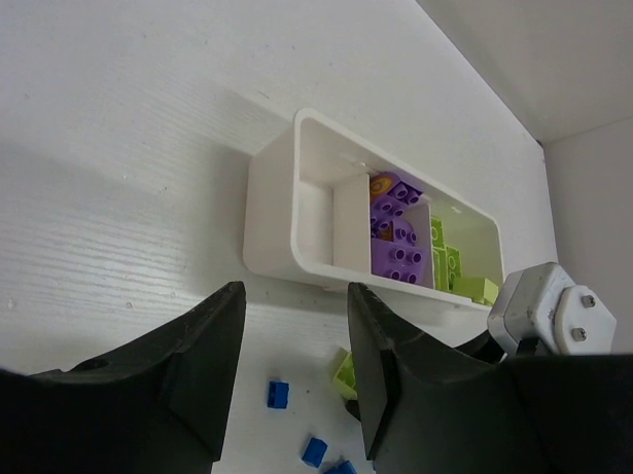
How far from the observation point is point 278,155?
0.778 feet

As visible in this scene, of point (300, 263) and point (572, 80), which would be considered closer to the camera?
point (300, 263)

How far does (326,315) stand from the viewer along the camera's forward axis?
30.0cm

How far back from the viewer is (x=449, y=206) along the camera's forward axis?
0.37 m

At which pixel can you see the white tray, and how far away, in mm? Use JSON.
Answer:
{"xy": [279, 221], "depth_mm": 221}

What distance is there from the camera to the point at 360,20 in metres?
0.42

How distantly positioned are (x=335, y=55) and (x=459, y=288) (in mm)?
249

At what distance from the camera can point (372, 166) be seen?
0.954 feet

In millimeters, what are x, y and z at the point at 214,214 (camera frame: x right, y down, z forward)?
(-63, -14, 250)

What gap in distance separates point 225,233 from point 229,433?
0.12 m

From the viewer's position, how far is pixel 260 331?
0.841 ft

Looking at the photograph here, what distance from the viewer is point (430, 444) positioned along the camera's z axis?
0.190ft

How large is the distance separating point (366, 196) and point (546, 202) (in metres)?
0.63

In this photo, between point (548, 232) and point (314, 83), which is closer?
point (314, 83)

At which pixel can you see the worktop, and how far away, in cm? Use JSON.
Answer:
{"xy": [110, 199], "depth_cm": 20.8}

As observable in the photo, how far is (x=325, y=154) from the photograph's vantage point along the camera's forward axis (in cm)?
27.4

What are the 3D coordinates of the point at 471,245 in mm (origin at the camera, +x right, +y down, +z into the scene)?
(165, 9, 426)

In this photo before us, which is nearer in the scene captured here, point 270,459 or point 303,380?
point 270,459

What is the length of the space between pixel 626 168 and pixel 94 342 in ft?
2.99
